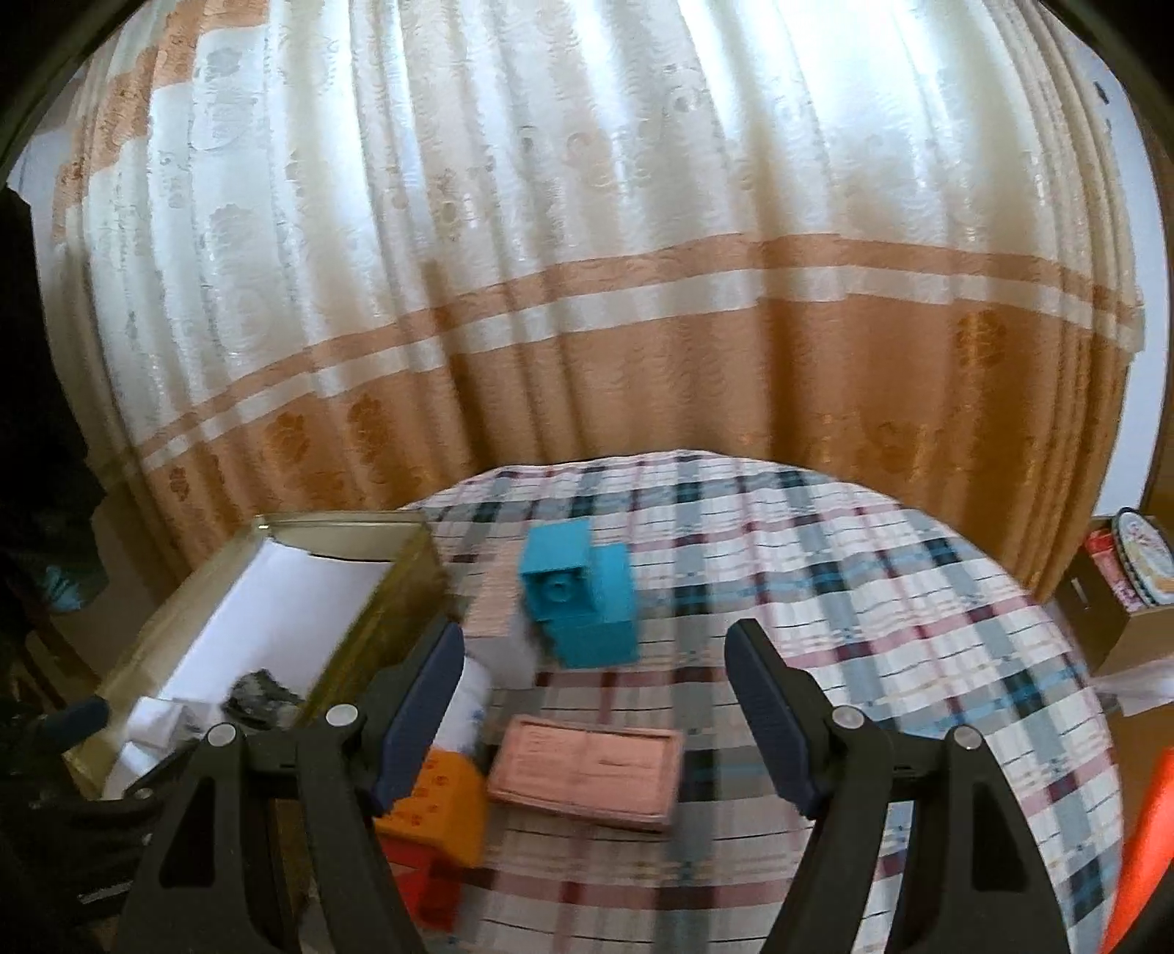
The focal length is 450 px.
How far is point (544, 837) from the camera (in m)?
0.144
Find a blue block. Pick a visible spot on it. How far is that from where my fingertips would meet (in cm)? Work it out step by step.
Where the fingertips would meet: at (595, 629), depth ~ 12.9 cm
Blue block: at (579, 595), depth ~ 20.9 cm
Ahead = object depth - fingertip depth = 20.9 - 12.9 = 8.0 cm
Right of the fingertips ~ -0.7 cm
Down from the fingertips ~ 0.6 cm
Total distance = sqrt(ahead**2 + right**2 + down**2) = sqrt(8.0**2 + (-0.7)**2 + 0.6**2) = 8.1 cm
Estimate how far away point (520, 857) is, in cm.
13.6
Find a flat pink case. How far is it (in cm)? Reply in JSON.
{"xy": [587, 770], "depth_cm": 15.4}
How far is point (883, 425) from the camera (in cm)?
46.3
